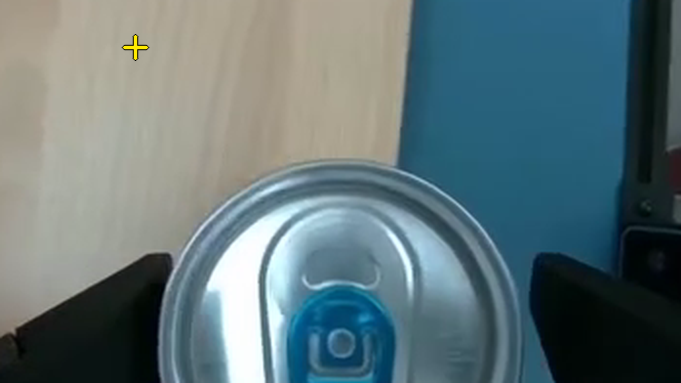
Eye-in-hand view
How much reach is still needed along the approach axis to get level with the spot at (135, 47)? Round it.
Approximately 0.12 m
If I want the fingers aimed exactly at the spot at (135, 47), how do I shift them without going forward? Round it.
Left by 0.07 m and up by 0.02 m
